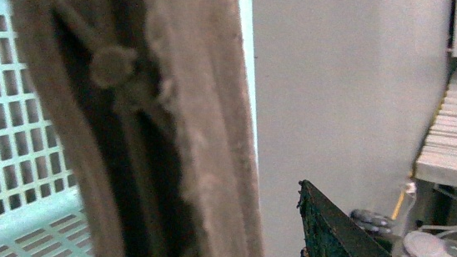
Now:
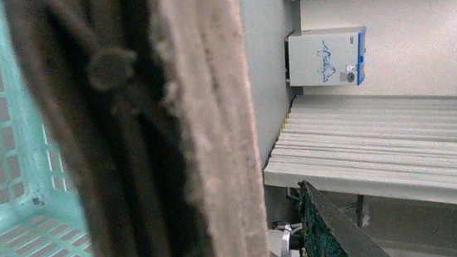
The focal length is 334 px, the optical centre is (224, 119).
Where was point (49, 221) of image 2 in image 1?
out of view
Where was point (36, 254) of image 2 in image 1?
out of view
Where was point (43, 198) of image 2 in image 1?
out of view
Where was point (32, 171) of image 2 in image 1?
out of view
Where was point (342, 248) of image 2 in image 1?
on the gripper
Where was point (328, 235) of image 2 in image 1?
on the gripper
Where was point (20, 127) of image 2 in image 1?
out of view
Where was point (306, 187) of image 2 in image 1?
on the gripper
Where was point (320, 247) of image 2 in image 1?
on the gripper
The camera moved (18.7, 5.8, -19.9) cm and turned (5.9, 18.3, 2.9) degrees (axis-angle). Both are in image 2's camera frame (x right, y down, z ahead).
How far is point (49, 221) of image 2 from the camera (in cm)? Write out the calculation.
In image 1: out of view, so can't triangulate
Depth by eye ≈ 31.9 cm
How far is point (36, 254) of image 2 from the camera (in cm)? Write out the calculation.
In image 1: out of view, so can't triangulate
Depth by eye ≈ 28.3 cm
